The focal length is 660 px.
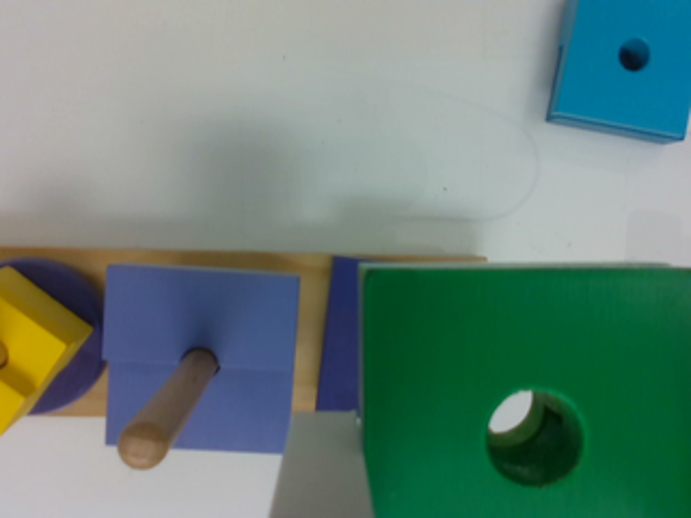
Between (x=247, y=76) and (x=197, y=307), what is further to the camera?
(x=247, y=76)

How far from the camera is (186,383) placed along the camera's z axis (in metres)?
0.227

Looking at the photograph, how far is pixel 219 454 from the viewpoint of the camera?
367 millimetres

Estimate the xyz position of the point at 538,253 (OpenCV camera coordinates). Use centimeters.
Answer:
(10.7, -0.2, 37.1)

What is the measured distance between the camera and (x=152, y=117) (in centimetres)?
35.7

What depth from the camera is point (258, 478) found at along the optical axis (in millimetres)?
370

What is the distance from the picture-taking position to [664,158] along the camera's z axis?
1.220ft

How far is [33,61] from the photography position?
353 millimetres

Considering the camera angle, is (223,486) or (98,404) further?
(223,486)

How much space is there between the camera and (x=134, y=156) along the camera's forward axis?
35.7 cm

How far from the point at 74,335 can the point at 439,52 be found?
0.773 ft

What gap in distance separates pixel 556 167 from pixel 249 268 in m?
0.177

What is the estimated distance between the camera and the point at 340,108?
361 mm

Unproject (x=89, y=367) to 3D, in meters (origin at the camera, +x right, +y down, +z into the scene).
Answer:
(-0.125, 0.053, 0.324)

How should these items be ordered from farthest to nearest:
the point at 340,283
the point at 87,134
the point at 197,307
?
the point at 87,134, the point at 340,283, the point at 197,307

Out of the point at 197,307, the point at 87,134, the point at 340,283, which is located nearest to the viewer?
the point at 197,307

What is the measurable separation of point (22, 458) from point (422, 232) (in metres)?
0.250

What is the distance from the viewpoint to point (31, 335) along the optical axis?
0.953ft

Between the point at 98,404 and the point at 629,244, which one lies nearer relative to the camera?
the point at 98,404

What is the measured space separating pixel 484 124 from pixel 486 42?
44 mm

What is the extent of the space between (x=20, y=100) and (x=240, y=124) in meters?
0.116

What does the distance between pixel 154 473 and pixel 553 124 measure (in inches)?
11.49

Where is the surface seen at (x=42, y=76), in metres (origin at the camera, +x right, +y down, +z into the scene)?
(-0.161, -0.096, 0.353)
